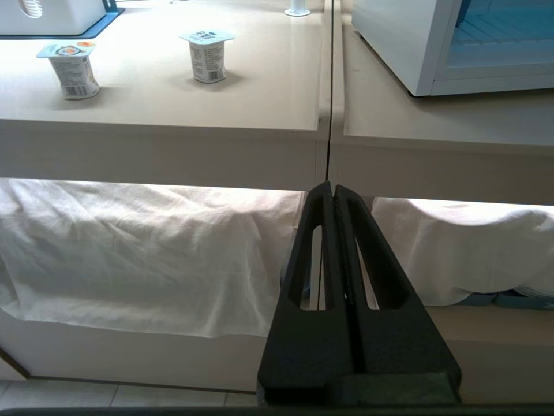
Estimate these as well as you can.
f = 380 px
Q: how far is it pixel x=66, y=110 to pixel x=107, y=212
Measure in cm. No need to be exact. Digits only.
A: 37
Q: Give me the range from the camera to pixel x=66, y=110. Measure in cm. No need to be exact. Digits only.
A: 52
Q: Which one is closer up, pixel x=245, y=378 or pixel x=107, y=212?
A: pixel x=107, y=212
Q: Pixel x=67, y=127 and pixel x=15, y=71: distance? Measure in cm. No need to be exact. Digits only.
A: 22
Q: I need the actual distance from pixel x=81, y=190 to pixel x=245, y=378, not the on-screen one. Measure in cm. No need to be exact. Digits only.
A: 63
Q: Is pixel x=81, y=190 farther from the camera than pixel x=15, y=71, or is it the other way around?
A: pixel x=81, y=190
